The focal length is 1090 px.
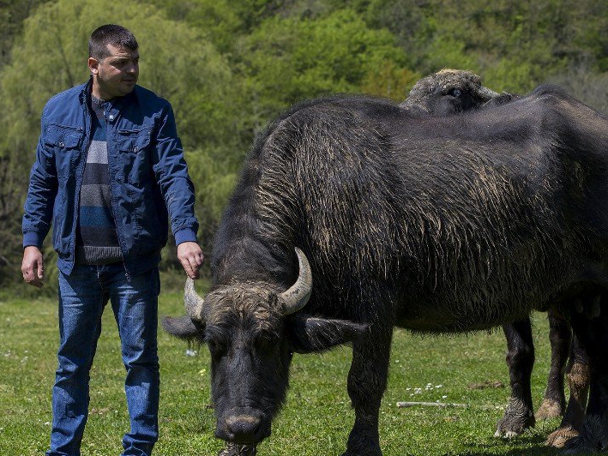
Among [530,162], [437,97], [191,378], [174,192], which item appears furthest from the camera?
[191,378]

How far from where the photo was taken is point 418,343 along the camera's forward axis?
1977 cm

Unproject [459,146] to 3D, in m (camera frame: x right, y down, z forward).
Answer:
(1.33, -0.70, 9.38)

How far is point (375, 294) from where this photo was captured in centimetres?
867

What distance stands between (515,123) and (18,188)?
4342 cm

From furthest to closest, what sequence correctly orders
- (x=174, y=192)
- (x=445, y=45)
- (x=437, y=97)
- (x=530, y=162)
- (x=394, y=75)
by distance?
(x=445, y=45), (x=394, y=75), (x=437, y=97), (x=530, y=162), (x=174, y=192)

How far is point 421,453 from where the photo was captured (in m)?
9.31

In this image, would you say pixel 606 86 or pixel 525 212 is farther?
pixel 606 86

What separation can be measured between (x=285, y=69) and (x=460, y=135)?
2202 inches

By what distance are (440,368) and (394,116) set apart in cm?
765

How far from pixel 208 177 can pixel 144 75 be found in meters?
4.99

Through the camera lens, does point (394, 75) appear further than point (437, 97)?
Yes

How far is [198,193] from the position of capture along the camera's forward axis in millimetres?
43960

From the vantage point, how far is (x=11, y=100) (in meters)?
44.3

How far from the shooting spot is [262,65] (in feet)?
214

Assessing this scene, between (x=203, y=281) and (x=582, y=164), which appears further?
(x=203, y=281)

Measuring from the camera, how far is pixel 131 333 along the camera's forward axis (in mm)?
8100

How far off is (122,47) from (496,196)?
3363 mm

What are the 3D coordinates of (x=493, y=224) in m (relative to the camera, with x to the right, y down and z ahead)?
(1.60, -0.03, 9.19)

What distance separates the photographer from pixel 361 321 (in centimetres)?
864

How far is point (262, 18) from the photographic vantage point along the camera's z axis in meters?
77.1

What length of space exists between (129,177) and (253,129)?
162 ft

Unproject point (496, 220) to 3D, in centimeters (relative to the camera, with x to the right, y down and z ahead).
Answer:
(163, -6, 920)
